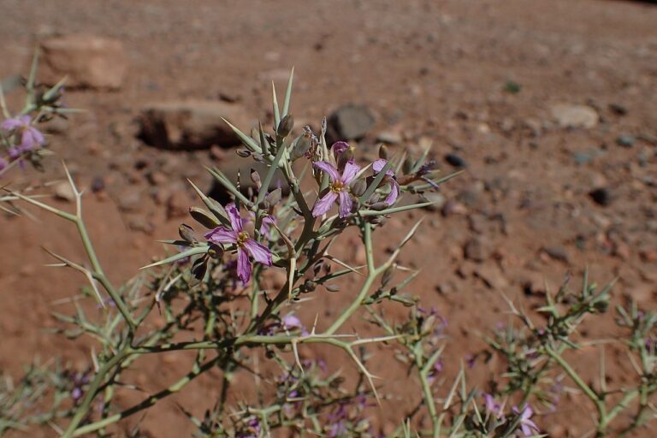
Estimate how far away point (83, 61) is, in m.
0.957
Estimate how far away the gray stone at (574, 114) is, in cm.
87.4
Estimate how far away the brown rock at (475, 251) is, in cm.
62.5
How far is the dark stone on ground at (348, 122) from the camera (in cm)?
78.8
